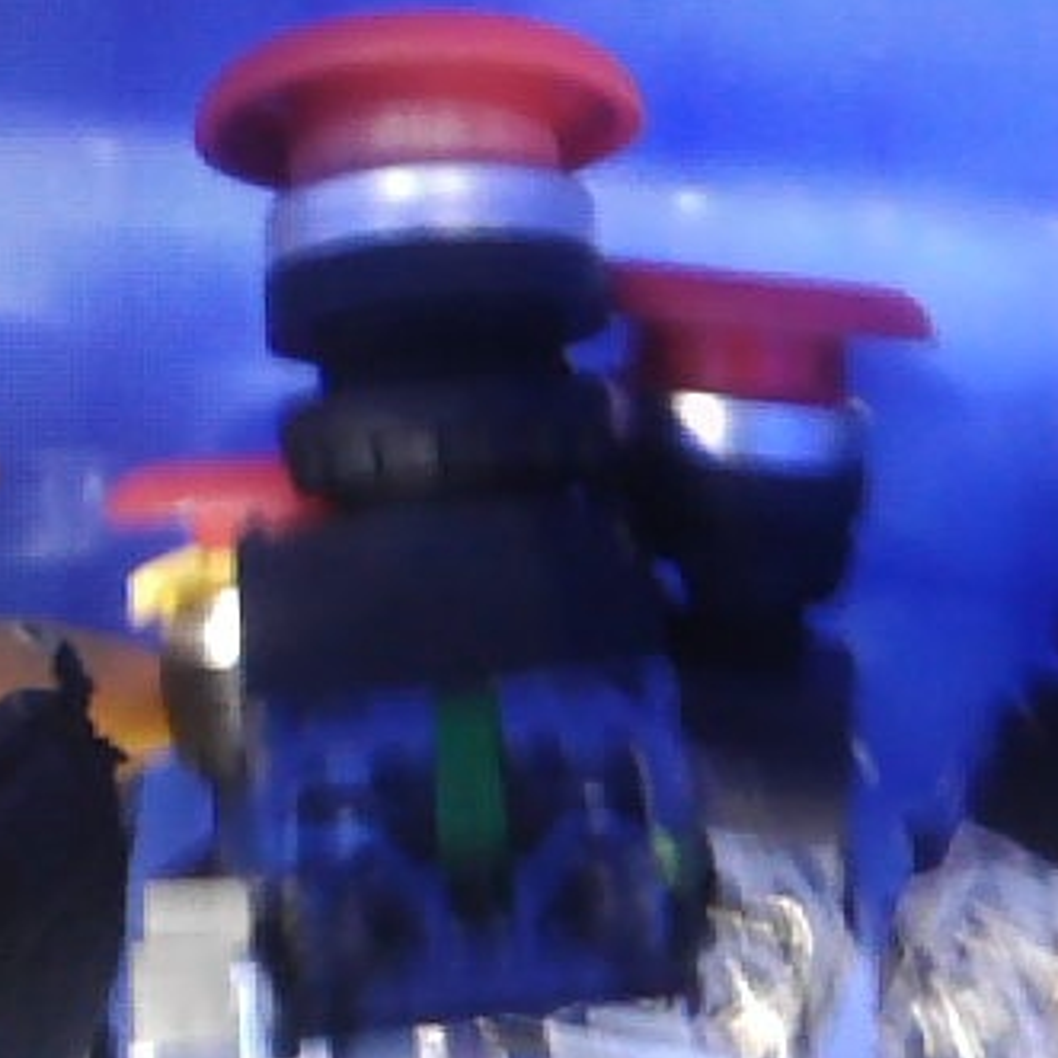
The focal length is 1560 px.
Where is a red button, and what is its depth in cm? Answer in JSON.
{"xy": [350, 94], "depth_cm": 12.5}
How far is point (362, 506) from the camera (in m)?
0.12
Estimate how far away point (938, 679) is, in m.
0.17
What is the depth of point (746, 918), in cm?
14.6
